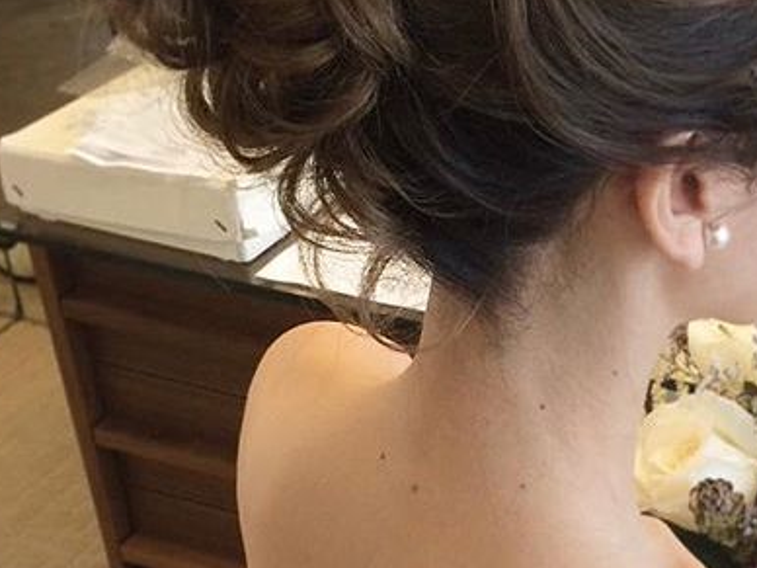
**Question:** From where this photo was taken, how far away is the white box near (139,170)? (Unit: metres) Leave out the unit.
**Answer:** 1.460

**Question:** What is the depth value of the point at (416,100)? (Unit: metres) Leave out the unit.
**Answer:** 0.807

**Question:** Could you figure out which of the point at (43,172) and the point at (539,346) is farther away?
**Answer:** point at (43,172)

